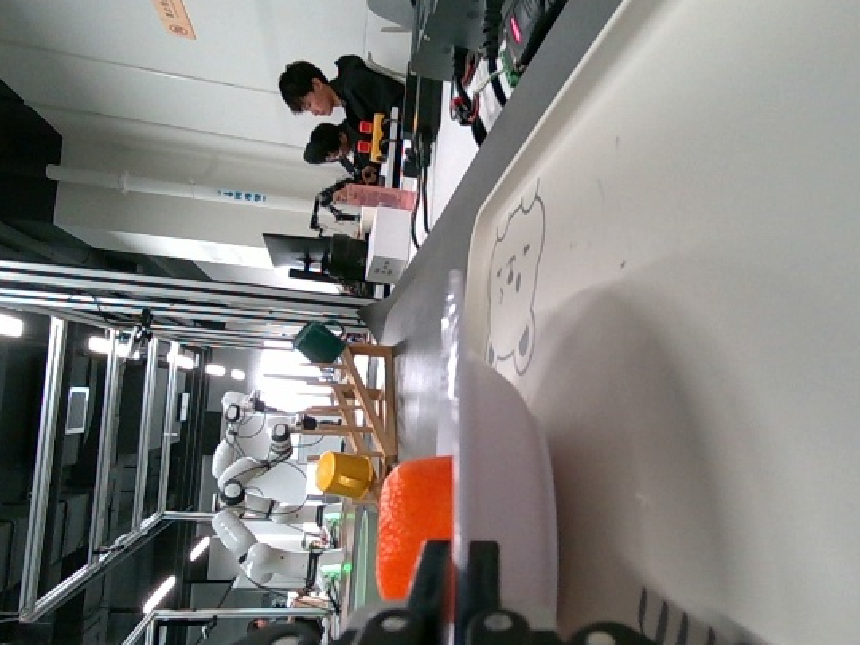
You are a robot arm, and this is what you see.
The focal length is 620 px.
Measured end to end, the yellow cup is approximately 8.9 cm.
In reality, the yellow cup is 6.3 cm wide.
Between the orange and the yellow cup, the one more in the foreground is the orange.
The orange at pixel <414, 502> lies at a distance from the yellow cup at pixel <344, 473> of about 78.5 cm.
